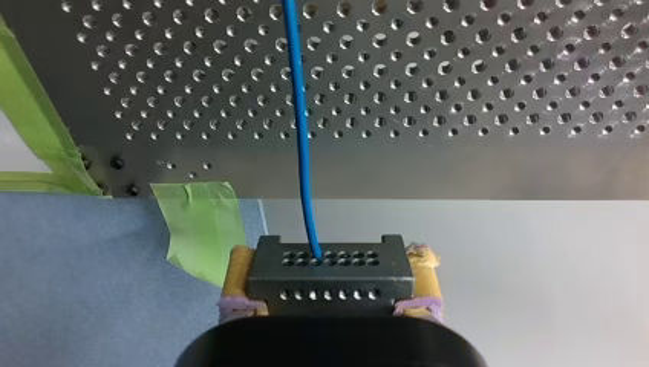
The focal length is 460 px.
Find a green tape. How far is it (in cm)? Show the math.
Position in the image: (199, 205)
Edge pixels: (192, 184), (214, 283)
Apparent size = √((214 − 192)² + (283 − 184)²) = 101 px
Actual size ≈ 9.0 cm
Distance = focal length × actual size / apparent size = 460 × 9.0 / 101 = 41.0 cm
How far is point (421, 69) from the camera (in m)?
0.289
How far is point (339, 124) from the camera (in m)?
0.325
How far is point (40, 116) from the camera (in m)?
0.346
